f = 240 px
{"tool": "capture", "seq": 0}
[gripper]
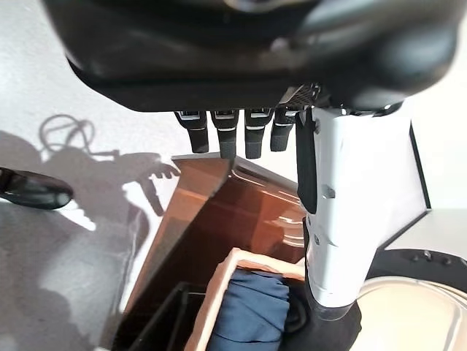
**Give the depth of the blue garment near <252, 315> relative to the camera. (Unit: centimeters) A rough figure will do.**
27

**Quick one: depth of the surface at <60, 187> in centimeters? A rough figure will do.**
44

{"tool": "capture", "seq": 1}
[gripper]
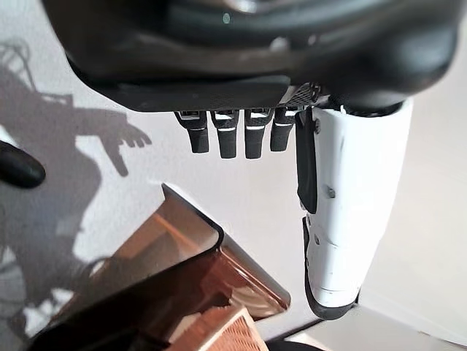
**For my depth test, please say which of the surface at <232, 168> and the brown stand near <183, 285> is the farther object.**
surface at <232, 168>

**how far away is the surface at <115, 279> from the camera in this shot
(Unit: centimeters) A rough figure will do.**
55

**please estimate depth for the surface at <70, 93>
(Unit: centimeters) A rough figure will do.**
44

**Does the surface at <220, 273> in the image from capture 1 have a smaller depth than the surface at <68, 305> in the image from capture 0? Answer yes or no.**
yes

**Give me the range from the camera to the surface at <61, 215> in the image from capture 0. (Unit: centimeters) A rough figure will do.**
45

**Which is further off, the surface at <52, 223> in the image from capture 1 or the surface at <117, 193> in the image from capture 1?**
surface at <117, 193> in the image from capture 1

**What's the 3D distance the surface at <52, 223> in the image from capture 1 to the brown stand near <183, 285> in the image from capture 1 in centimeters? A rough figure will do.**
30

